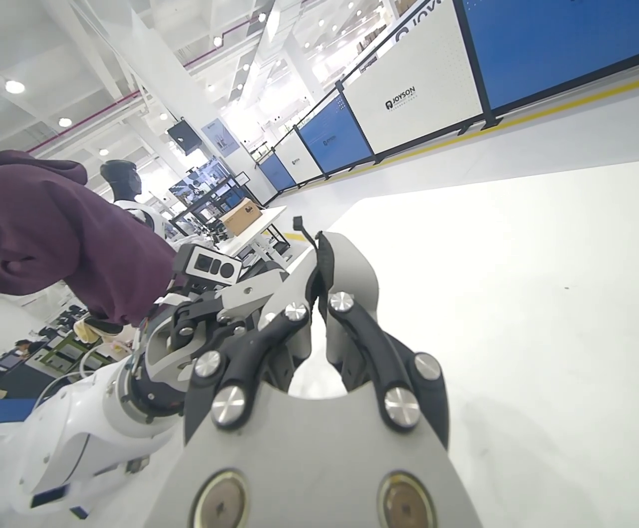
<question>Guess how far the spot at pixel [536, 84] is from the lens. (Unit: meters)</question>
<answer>About 1.617 m.</answer>
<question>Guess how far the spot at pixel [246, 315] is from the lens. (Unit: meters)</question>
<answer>About 0.187 m.</answer>
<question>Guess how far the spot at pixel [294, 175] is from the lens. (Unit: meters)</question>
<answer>About 4.687 m.</answer>
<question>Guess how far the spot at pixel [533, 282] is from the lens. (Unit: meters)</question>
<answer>About 0.250 m.</answer>
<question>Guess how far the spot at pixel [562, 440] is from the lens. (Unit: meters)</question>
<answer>About 0.159 m.</answer>
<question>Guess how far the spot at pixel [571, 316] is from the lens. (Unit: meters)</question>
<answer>About 0.210 m.</answer>
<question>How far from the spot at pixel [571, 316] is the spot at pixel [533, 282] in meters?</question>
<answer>About 0.048 m.</answer>
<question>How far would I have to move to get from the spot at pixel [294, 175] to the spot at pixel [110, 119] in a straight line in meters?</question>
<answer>About 3.898 m.</answer>
